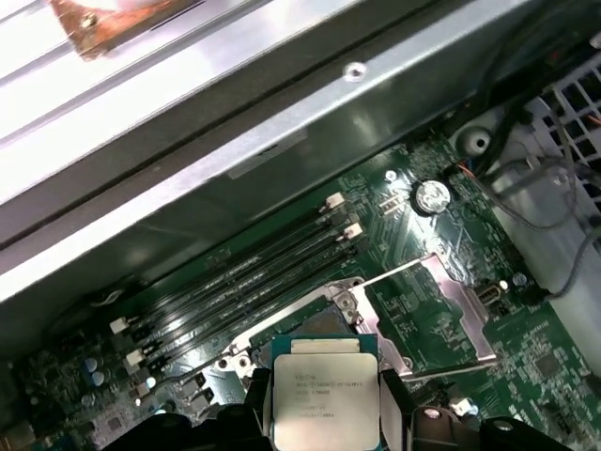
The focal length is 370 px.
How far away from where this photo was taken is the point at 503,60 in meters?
0.157

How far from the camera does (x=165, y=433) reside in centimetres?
9.6

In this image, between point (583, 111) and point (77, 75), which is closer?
point (583, 111)

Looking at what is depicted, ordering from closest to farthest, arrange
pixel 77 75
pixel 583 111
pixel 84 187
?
pixel 84 187
pixel 583 111
pixel 77 75

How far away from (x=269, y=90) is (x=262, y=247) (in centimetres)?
15.0

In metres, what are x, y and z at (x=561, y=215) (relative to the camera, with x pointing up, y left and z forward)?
(0.010, -0.172, 0.243)

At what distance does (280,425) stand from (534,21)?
18.3 cm

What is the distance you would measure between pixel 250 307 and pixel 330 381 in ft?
0.283

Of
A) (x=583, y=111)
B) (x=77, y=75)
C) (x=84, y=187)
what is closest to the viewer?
(x=84, y=187)

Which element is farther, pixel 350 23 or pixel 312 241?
pixel 312 241

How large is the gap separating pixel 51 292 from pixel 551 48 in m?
0.282

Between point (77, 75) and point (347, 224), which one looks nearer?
point (347, 224)

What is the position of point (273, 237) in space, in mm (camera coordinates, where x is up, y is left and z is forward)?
(-4, 16, 227)

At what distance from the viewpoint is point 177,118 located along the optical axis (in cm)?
8.1

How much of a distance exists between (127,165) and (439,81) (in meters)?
0.136

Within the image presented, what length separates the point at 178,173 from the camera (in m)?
0.081

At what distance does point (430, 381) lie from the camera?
8.67 inches

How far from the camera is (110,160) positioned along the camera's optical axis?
8.0 cm

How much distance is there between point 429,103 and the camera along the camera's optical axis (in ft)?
0.638

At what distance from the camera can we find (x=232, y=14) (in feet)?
0.866

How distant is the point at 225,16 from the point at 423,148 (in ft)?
0.553

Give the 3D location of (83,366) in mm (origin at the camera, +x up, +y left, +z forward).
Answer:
(-83, 132, 225)

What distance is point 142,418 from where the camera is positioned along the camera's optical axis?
22.2cm
